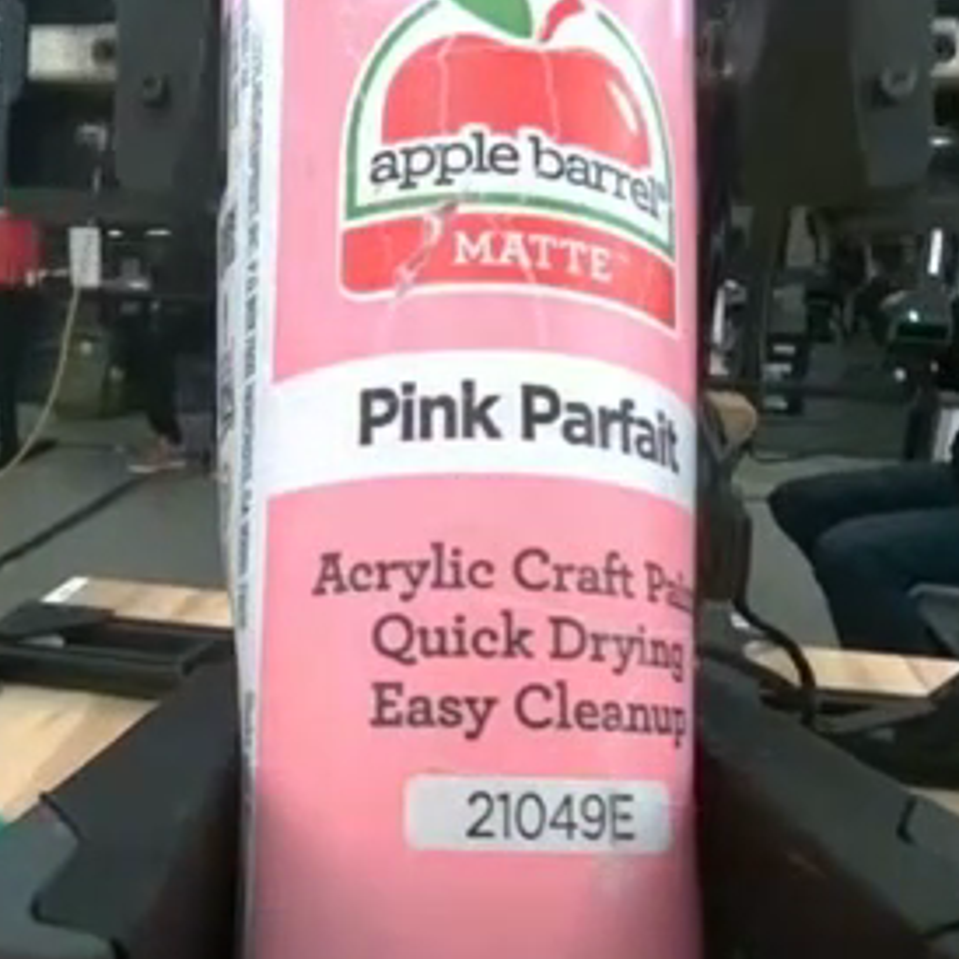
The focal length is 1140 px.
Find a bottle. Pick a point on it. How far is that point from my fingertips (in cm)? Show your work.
Where the fingertips would meet: pixel (452, 709), depth ≈ 11.0 cm
Bottle: pixel (460, 50), depth ≈ 8.9 cm
Forward = object depth − fingertip depth = 8.9 − 11.0 = -2.1 cm
Right of the fingertips ≈ -0.1 cm
Down from the fingertips ≈ -5.5 cm
Straight-line distance = √(forward² + right² + down²) = √((-2.1)² + (-0.1)² + (-5.5)²) = 5.9 cm
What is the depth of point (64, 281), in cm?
406.6
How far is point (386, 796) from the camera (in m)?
0.079
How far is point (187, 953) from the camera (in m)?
0.073
